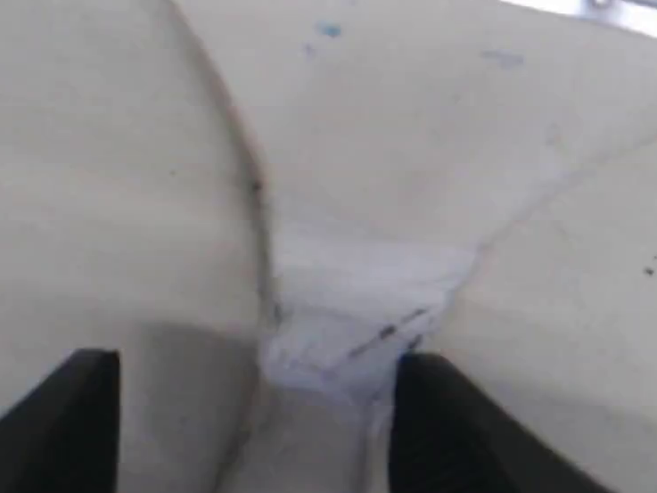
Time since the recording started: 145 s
Query: In this picture, how far from the camera is the surface at column 123, row 352? Tell me briefly.
Result: Around 13.5 centimetres.
Query: How far is the surface at column 492, row 332 from me, looking through this camera? Answer in a sentence.
Result: The depth is 13.7 centimetres.
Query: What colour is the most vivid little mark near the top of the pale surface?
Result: It is blue.
Query: What's the camera's distance to the point at pixel column 348, row 328? Answer in a sentence.
Result: That's 13.4 centimetres.
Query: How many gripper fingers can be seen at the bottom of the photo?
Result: Two gripper fingers can be seen.
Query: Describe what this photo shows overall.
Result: It is a blurry close-up of a pale surface with small marks and thin curving lines across it. A whitish patch with dark smudges sits near the middle, and gripper fingers show along the bottom. A shiny strip is partly visible in the top right corner.
Query: Check whether the distance from the camera to the surface at column 217, row 241 is below 6 centimetres.
Result: No.
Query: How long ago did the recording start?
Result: The recording started 145 s ago.
